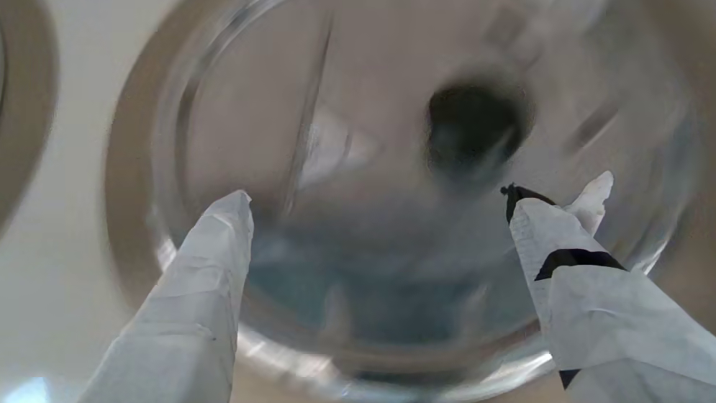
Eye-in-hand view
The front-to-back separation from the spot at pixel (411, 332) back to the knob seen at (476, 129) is 3.1 cm.
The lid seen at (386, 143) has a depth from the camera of 23.1 cm.
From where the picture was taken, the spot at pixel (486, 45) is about 24.2 cm away.
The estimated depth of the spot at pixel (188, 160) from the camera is 23.9 cm.
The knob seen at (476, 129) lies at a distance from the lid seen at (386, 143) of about 4.4 cm.
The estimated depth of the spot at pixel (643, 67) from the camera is 22.4 cm.
